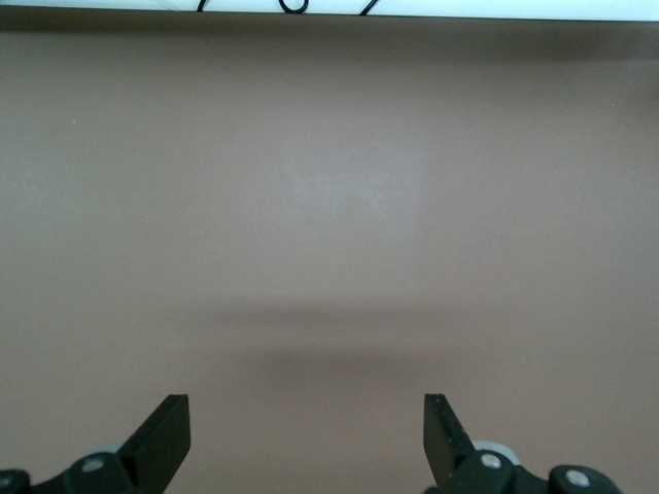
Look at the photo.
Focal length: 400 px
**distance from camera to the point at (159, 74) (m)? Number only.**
0.56

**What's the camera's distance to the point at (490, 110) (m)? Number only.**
0.55

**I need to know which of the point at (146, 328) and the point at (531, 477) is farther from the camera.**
point at (146, 328)

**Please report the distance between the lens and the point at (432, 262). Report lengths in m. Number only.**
0.56

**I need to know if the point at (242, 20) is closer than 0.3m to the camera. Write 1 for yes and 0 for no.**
0

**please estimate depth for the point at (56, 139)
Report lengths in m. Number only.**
0.56

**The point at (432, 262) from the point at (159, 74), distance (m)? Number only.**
0.47

